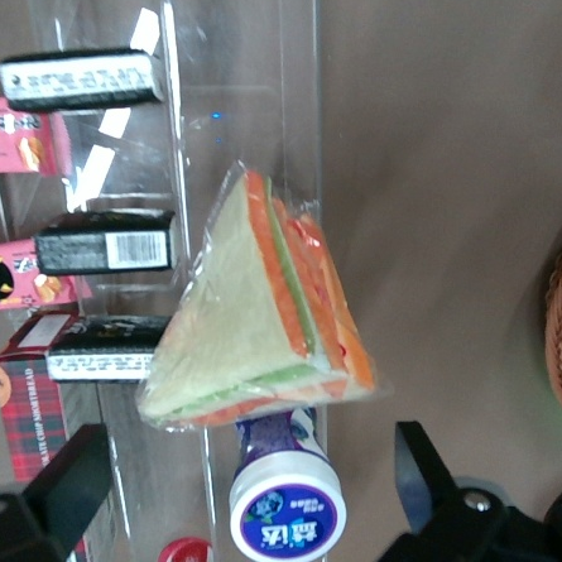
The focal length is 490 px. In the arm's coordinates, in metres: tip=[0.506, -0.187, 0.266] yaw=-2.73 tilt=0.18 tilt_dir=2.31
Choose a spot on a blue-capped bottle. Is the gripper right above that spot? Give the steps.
Blue-capped bottle: pixel (284, 498)
Where the gripper would land: (256, 371)
Error right in the image ≈ 0.009 m
Error up in the image ≈ -0.074 m
Image right, in the arm's axes = (cos(yaw), sin(yaw)) = (cos(-2.73), sin(-2.73)) = (-0.916, -0.400)
Image up, in the arm's axes = (-sin(yaw), cos(yaw)) = (0.400, -0.916)
Move = error right * image right + error up * image up = 0.009 * (-0.916, -0.400) + (-0.074) * (0.400, -0.916) = (-0.038, 0.064) m
Goal = tip + move = (0.506, -0.187) + (-0.038, 0.064) = (0.468, -0.123) m
Distance to move = sqrt((-0.038)^2 + 0.064^2) = 0.074 m
Lined up (within 0.02 m)? 0.074 >= 0.02, so no
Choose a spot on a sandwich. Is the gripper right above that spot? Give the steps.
Sandwich: pixel (258, 323)
Where the gripper would land: (256, 371)
Error right in the image ≈ 0.002 m
Error up in the image ≈ 0.017 m
Image right, in the arm's axes = (cos(yaw), sin(yaw)) = (cos(-2.73), sin(-2.73)) = (-0.916, -0.400)
Image up, in the arm's axes = (-sin(yaw), cos(yaw)) = (0.400, -0.916)
Move = error right * image right + error up * image up = 0.002 * (-0.916, -0.400) + 0.017 * (0.400, -0.916) = (0.005, -0.016) m
Goal = tip + move = (0.506, -0.187) + (0.005, -0.016) = (0.511, -0.203) m
Distance to move = sqrt(0.005^2 + (-0.016)^2) = 0.017 m
Lined up (within 0.02 m)? 0.017 < 0.02, so yes
